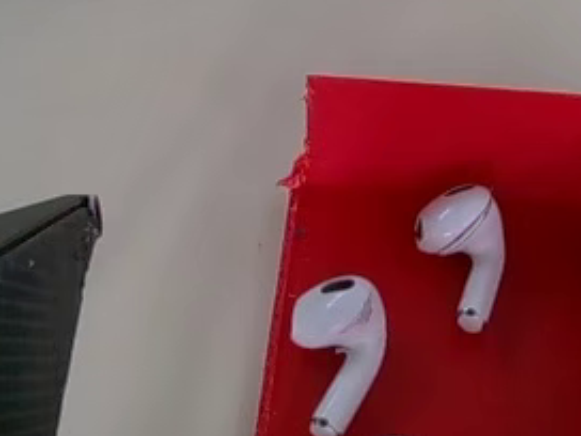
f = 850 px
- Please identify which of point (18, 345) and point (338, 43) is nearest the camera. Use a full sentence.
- Looking at point (18, 345) and point (338, 43), what sits nearer the lens is point (18, 345).
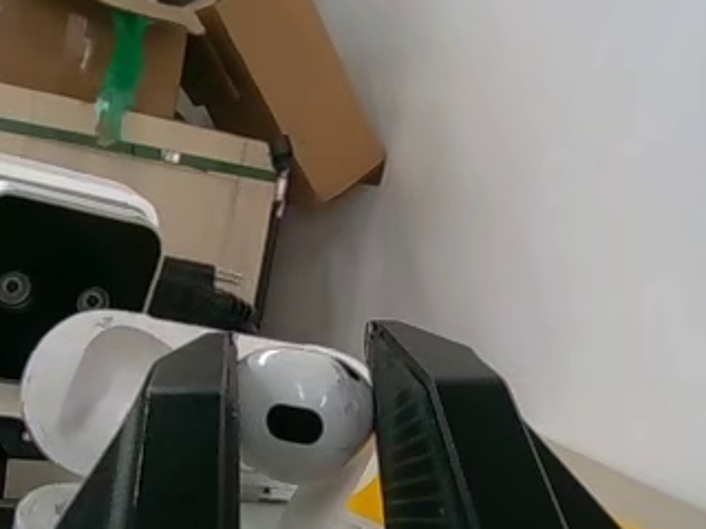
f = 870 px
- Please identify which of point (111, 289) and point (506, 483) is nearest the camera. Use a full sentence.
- Looking at point (111, 289) and point (506, 483), what sits nearer the lens is point (506, 483).
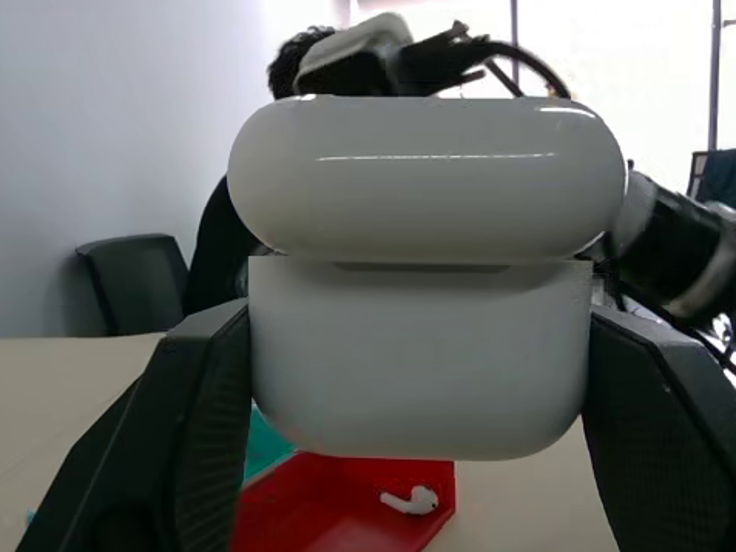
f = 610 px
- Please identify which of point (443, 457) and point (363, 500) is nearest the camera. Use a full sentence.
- Looking at point (443, 457) and point (363, 500), what sits nearer the lens is point (443, 457).
